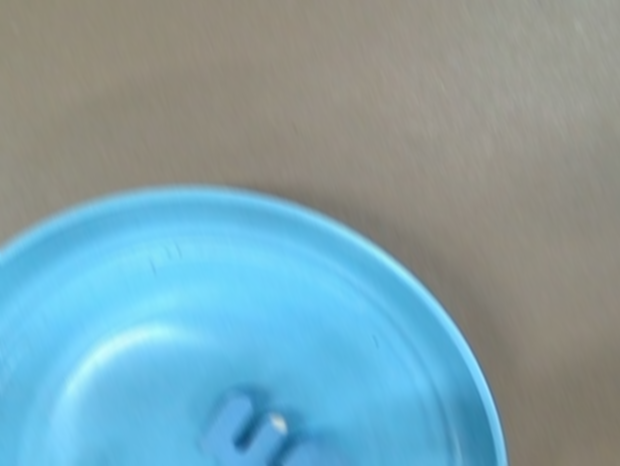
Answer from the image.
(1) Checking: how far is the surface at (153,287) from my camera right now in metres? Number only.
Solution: 0.215
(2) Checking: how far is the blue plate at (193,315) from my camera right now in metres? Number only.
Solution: 0.216
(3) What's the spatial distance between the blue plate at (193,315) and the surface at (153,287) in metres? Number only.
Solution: 0.016
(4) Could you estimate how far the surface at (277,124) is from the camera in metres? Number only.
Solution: 0.221
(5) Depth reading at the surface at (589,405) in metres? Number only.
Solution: 0.218
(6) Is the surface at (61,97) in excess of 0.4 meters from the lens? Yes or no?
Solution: no
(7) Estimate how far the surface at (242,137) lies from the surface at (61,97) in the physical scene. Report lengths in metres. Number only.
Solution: 0.062
